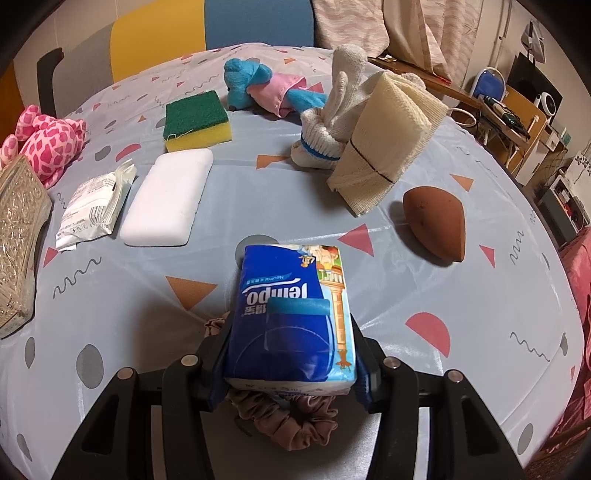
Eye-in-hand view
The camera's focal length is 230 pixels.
Query: Work out how far the patterned tablecloth at (406, 280) is from the camera's viewpoint. Answer in meters. Leave out the unit.
Result: 0.138
Query: How far away does the brown scrunchie at (288, 421) sit from the point where this was shot, in meters? Leave out the unit.
Result: 0.089
Query: In this photo, does the blue Tempo tissue pack at (291, 314) lie less than 0.12 m from the point the shot was taken from? (yes/no)
Result: yes
Query: Estimate the distance from the camera to the spot at pixel (128, 220). Answer in meters. Leave out the unit.
Result: 0.137
